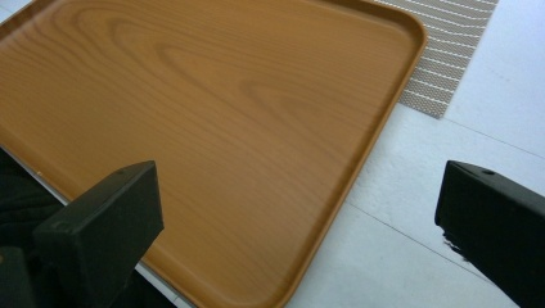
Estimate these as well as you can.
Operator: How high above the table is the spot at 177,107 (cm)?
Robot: roughly 0.0 cm
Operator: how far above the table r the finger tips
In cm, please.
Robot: roughly 7.4 cm
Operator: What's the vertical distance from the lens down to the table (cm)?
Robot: roughly 17.8 cm
